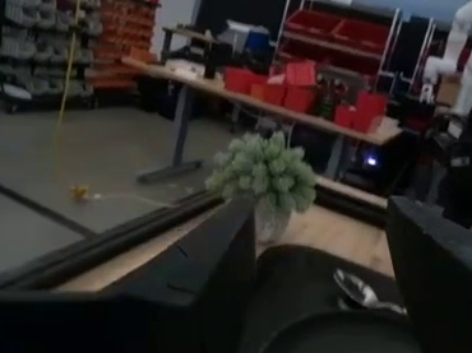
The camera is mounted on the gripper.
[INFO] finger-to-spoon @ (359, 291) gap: 419 millimetres.
